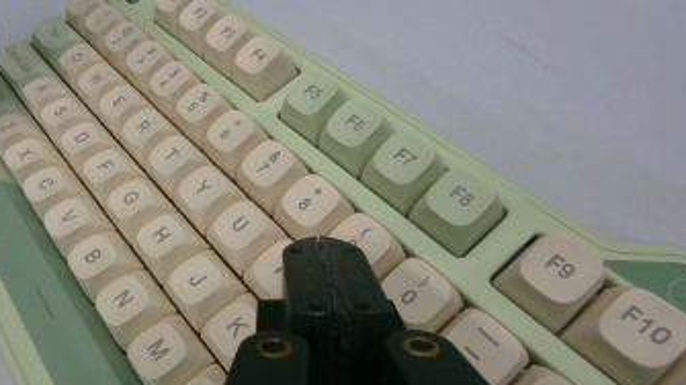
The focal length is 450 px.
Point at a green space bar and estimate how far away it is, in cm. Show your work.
Position in the image: (89, 369)
Edges: (20, 319), (79, 286)
Size in pixels = sqrt((79 - 20)^2 + (319 - 286)^2) = 68 px
Real size ≈ 1.9 cm
Distance from the camera = focal length * real size / size in pixels = 450 * 1.9 / 68 = 12.6 cm
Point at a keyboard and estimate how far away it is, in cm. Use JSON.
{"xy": [160, 148], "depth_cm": 14.8}
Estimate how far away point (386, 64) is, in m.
0.199
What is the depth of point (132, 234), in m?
0.135
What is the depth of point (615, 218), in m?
0.146
